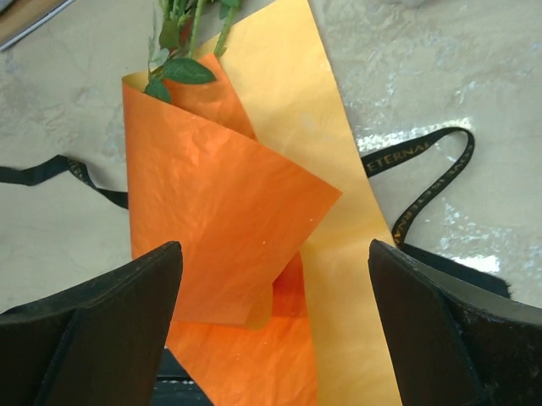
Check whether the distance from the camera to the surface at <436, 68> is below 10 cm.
no
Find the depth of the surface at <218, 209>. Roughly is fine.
around 32 cm
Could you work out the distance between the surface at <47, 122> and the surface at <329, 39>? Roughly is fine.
around 40 cm
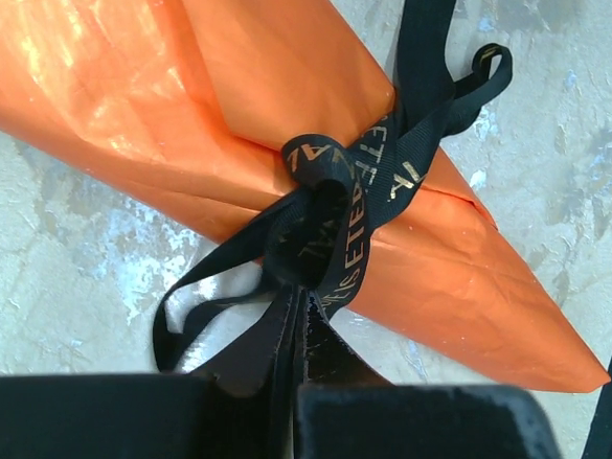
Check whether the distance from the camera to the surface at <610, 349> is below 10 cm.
no
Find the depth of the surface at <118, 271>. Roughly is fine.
around 20 cm
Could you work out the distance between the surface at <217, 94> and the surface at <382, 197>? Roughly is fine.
around 6 cm
